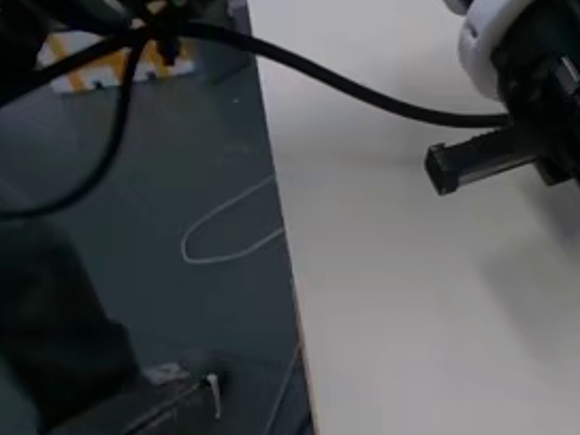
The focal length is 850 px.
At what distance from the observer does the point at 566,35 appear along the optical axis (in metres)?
0.222

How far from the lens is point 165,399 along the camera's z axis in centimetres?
9.2

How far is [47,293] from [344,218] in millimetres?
716

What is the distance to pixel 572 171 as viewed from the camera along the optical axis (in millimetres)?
241

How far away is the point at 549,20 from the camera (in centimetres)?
22.6

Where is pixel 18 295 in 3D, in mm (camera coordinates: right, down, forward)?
(-287, 86, 946)

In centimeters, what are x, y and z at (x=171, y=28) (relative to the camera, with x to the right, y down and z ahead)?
(-3.9, -6.4, 30.6)

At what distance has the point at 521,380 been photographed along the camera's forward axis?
23.3 cm

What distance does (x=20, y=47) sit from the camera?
0.952 ft

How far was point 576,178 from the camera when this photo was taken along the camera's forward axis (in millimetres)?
238

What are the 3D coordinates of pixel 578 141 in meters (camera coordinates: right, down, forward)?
(0.079, -0.021, 0.227)

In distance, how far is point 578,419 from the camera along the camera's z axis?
0.215m

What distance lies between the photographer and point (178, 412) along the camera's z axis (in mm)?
92
